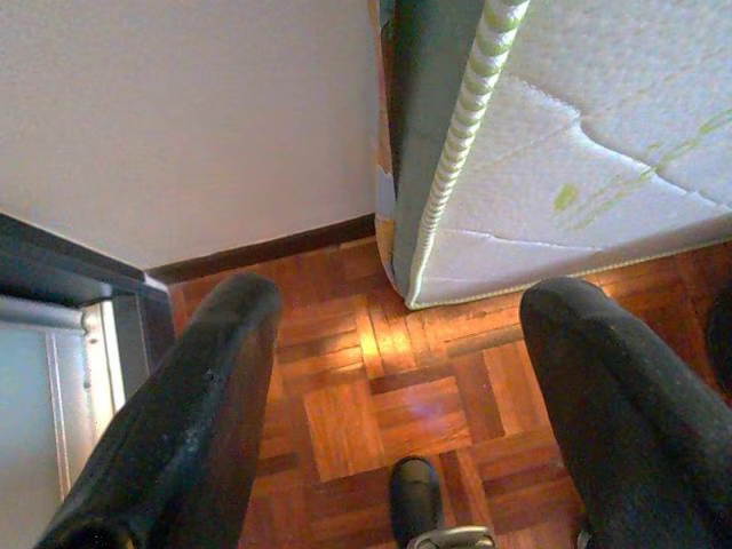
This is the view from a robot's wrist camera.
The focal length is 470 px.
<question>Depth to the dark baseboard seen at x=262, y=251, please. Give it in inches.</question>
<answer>25.9 inches</answer>
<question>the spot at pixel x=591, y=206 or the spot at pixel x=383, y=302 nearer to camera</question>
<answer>The spot at pixel x=591, y=206</answer>
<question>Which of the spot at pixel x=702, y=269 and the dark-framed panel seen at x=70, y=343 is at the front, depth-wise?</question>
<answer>The dark-framed panel seen at x=70, y=343</answer>
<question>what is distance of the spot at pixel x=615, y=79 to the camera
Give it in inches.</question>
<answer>5.6 inches</answer>
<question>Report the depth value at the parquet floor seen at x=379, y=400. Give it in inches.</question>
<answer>26.7 inches</answer>
